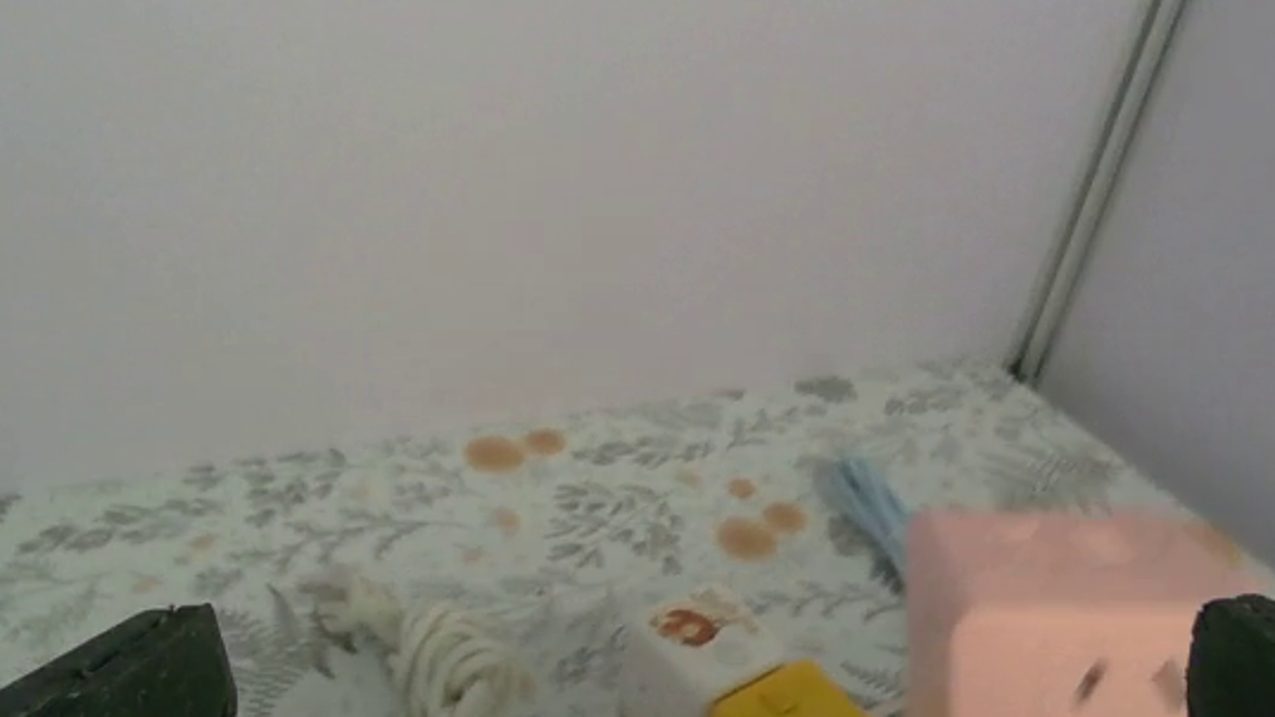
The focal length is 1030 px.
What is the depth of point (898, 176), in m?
0.81
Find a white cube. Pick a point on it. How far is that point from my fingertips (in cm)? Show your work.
Where the fingertips would meet: at (700, 661), depth ≈ 9.5 cm
White cube: at (701, 654), depth ≈ 46.0 cm
Forward = object depth - fingertip depth = 46.0 - 9.5 = 36.5 cm
Right of the fingertips ≈ 0.7 cm
Down from the fingertips ≈ 12.9 cm
Straight-line distance = sqrt(forward^2 + right^2 + down^2) = sqrt(36.5^2 + 0.7^2 + 12.9^2) = 38.7 cm
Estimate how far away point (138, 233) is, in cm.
54.9
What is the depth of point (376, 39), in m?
0.56
